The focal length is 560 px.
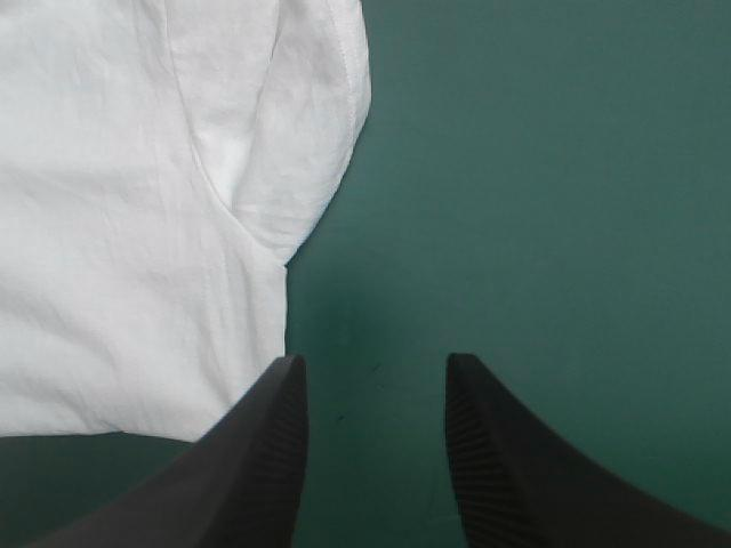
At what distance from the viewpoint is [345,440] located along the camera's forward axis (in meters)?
0.296

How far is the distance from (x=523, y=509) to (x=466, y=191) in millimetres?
252

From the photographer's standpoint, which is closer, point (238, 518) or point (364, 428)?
point (238, 518)

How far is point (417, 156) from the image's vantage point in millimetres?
308

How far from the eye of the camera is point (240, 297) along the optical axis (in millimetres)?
289

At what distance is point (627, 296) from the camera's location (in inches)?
12.34

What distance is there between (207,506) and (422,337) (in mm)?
240

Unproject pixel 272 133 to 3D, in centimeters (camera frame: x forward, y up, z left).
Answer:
(28.7, 5.8, 4.7)

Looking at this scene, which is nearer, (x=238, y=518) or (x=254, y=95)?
(x=238, y=518)

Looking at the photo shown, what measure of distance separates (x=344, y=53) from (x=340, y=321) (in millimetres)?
139

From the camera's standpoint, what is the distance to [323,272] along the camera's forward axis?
0.984 ft

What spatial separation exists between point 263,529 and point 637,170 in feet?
0.991

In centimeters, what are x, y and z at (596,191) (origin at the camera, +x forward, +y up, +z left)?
(31.5, 3.1, -12.9)

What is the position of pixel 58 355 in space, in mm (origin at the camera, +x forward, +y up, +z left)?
(278, -53, 149)

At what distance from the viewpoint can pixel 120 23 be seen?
0.295 m

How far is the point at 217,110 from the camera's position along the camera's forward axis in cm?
28.9

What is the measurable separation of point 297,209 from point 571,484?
230 millimetres

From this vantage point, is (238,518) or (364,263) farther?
(364,263)

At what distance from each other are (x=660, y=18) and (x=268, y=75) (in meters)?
0.224

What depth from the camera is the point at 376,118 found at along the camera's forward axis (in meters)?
0.307

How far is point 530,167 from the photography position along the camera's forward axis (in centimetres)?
31.3
